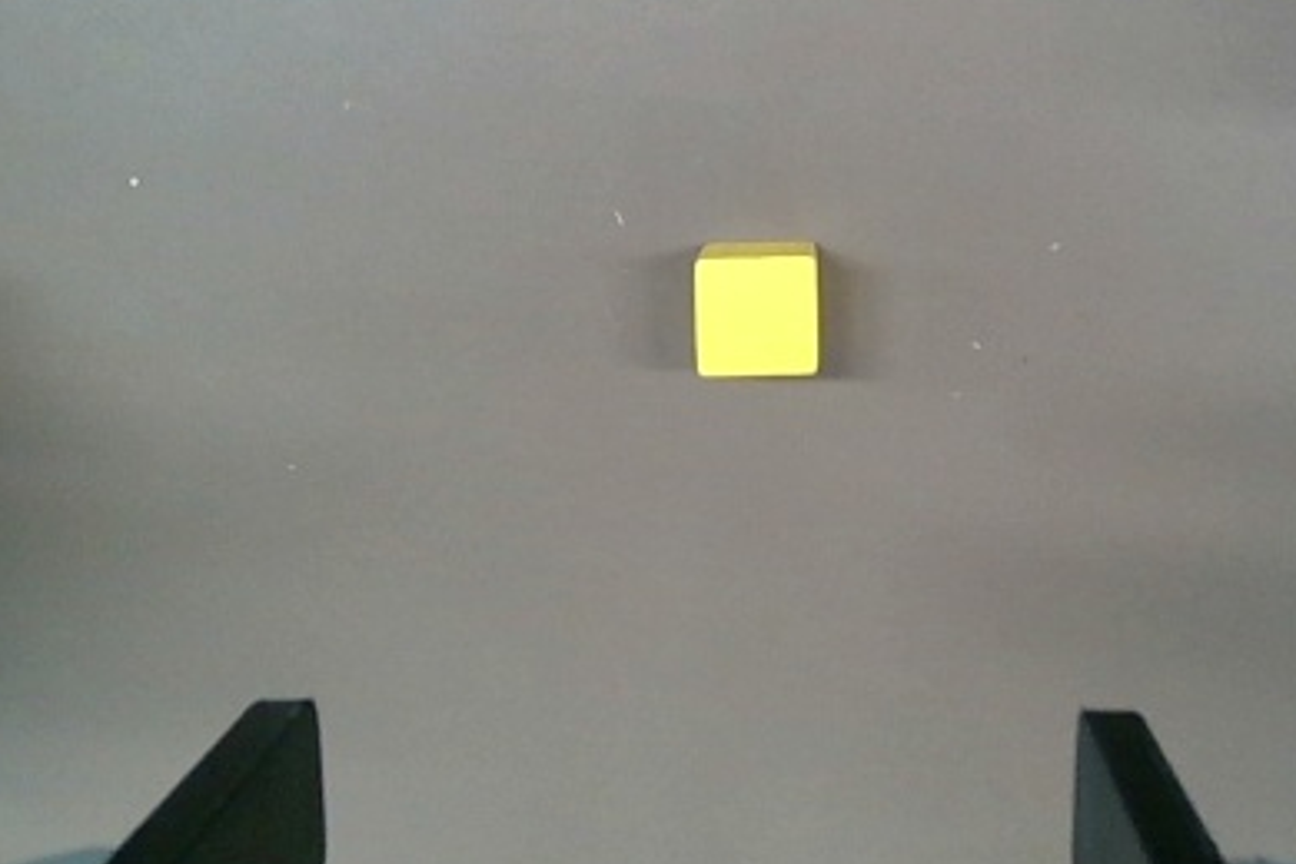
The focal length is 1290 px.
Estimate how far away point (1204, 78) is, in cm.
54.8
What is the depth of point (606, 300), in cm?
57.6
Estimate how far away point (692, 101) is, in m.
0.560
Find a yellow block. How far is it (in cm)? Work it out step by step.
Pixel: (756, 287)
Opposite edges: (757, 244), (757, 377)
Size in pixels = 377 − 244 = 133 px
True size ≈ 5.4 cm
Distance from the camera = focal length × true size / size in pixels = 1290 × 5.4 / 133 = 52.4 cm
